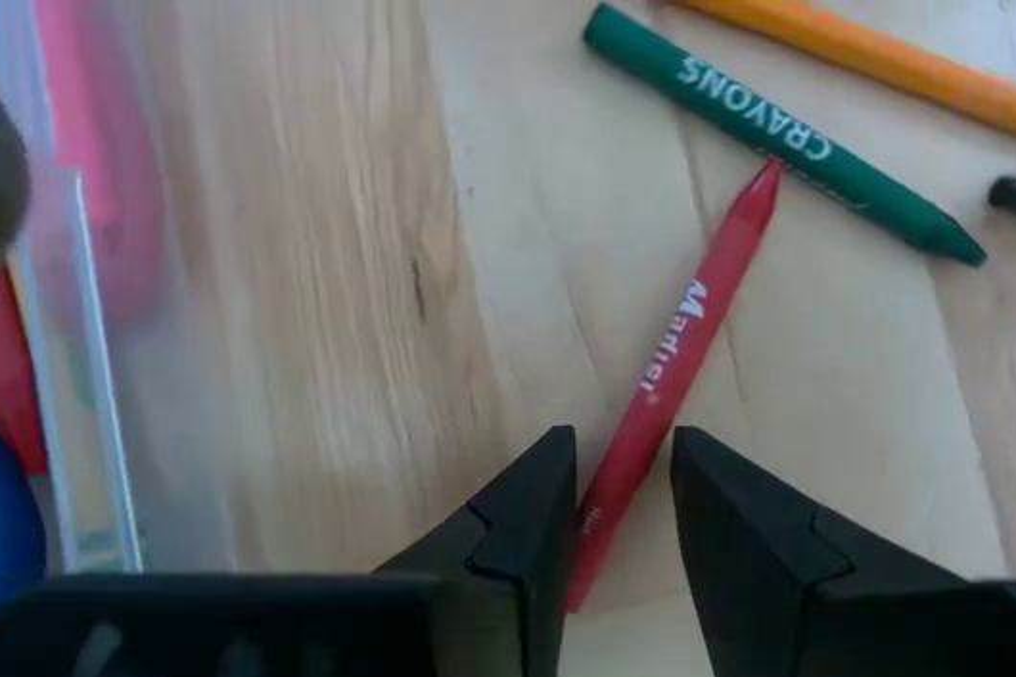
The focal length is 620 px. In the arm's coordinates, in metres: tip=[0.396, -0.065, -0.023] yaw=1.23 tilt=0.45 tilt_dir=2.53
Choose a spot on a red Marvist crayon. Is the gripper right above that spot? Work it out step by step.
Red Marvist crayon: pixel (668, 380)
Spot straight below the gripper: (629, 459)
Error right in the picture ~ 0.004 m
Error up in the picture ~ 0.013 m
Picture right, in the arm's axes = (cos(yaw), sin(yaw)) = (cos(1.23), sin(1.23)) = (0.334, 0.942)
Picture up, in the arm's axes = (-sin(yaw), cos(yaw)) = (-0.942, 0.334)
Move = error right * picture right + error up * picture up = 0.004 * (0.334, 0.942) + 0.013 * (-0.942, 0.334) = (-0.011, 0.008) m
New position = tip + move = (0.396, -0.065) + (-0.011, 0.008) = (0.385, -0.057) m
Distance to move = sqrt((-0.011)**2 + 0.008**2) = 0.014 m
Lined up (within 0.02 m)? 0.014 < 0.02, so yes
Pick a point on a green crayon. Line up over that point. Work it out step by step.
Green crayon: pixel (783, 131)
Spot straight below the gripper: (629, 459)
Error right in the picture ~ 0.021 m
Error up in the picture ~ 0.053 m
Picture right, in the arm's axes = (cos(yaw), sin(yaw)) = (cos(1.23), sin(1.23)) = (0.334, 0.942)
Picture up, in the arm's axes = (-sin(yaw), cos(yaw)) = (-0.942, 0.334)
Move = error right * picture right + error up * picture up = 0.021 * (0.334, 0.942) + 0.053 * (-0.942, 0.334) = (-0.043, 0.037) m
New position = tip + move = (0.396, -0.065) + (-0.043, 0.037) = (0.353, -0.028) m
Distance to move = sqrt((-0.043)**2 + 0.037**2) = 0.057 m
Lined up already (within 0.02 m)? 0.057 >= 0.02, so no
